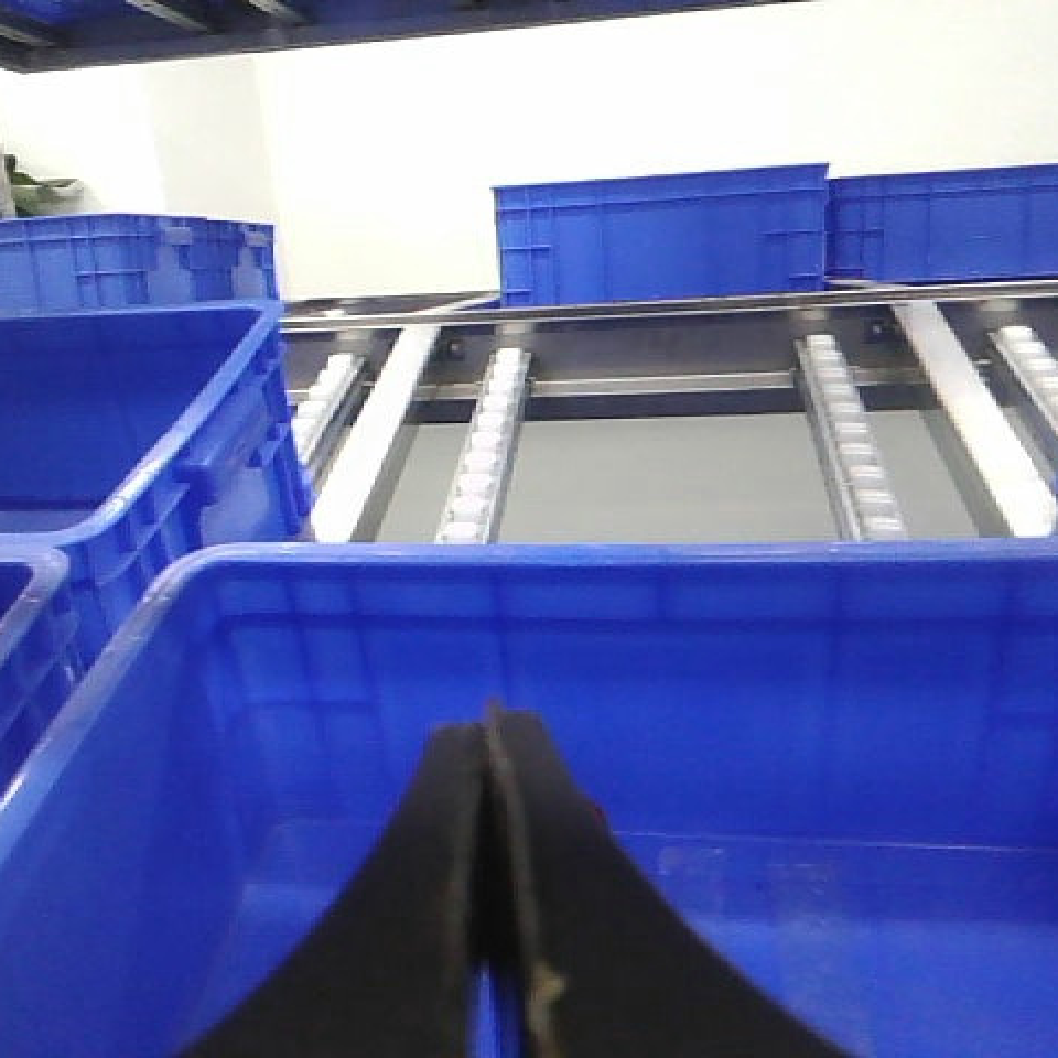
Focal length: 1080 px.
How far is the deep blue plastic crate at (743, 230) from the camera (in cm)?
141.1
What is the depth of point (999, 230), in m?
1.680
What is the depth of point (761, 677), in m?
0.464
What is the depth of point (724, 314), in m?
1.083
